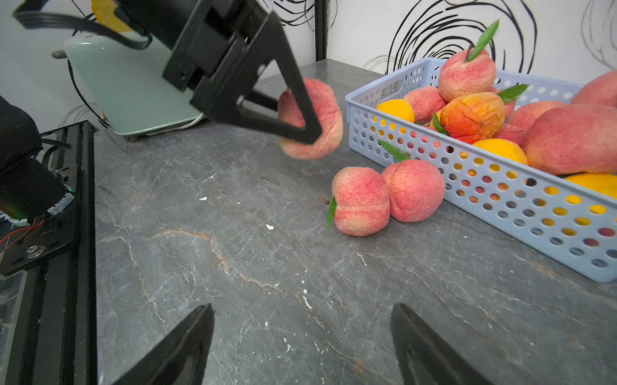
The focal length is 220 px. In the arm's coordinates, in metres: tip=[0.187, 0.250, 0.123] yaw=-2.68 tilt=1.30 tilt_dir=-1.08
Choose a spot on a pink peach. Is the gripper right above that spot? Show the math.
Pink peach: at (329, 114)
Going straight down, the gripper lands at: (315, 373)
Error right in the image ≈ 0.022 m
Error up in the image ≈ 0.128 m
Image right, in the arm's axes = (cos(yaw), sin(yaw)) = (cos(-2.68), sin(-2.68)) = (-0.895, -0.445)
Image up, in the arm's axes = (-sin(yaw), cos(yaw)) = (0.445, -0.895)
Move = error right × image right + error up × image up = 0.022 × (-0.895, -0.445) + 0.128 × (0.445, -0.895) = (0.037, -0.124) m
Goal = tip + move = (0.187, 0.250) + (0.037, -0.124) = (0.224, 0.126) m
Length of the move = √(0.037² + (-0.124)²) = 0.129 m
Lined up (within 0.02 m)? 0.129 ≥ 0.02, so no
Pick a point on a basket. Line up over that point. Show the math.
Basket: at (501, 206)
Going straight down, the gripper lands at: (315, 373)
Error right in the image ≈ 0.207 m
Error up in the image ≈ 0.128 m
Image right, in the arm's axes = (cos(yaw), sin(yaw)) = (cos(-2.68), sin(-2.68)) = (-0.895, -0.445)
Image up, in the arm's axes = (-sin(yaw), cos(yaw)) = (0.445, -0.895)
Move = error right × image right + error up × image up = 0.207 × (-0.895, -0.445) + 0.128 × (0.445, -0.895) = (-0.128, -0.207) m
Goal = tip + move = (0.187, 0.250) + (-0.128, -0.207) = (0.059, 0.043) m
Length of the move = √((-0.128)² + (-0.207)²) = 0.243 m
Lined up already (within 0.02 m)? 0.243 ≥ 0.02, so no
